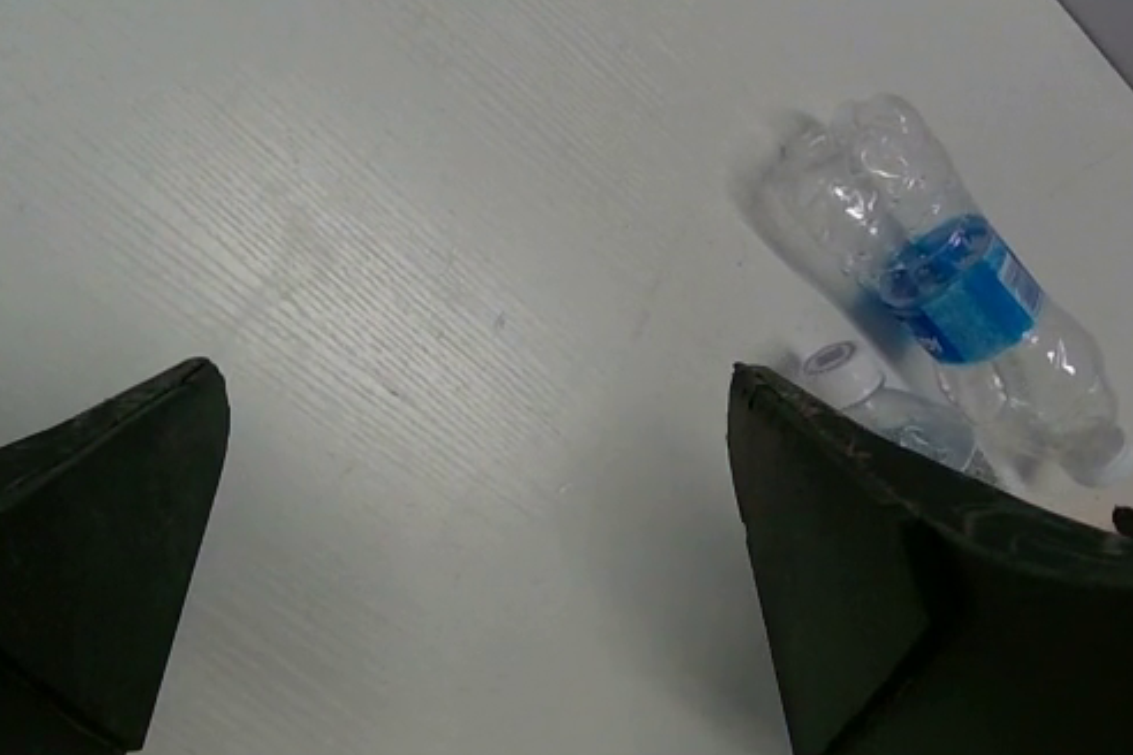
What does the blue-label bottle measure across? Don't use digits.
Five centimetres
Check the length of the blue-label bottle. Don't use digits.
Twenty-two centimetres
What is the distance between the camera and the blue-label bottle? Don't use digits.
Thirty-nine centimetres
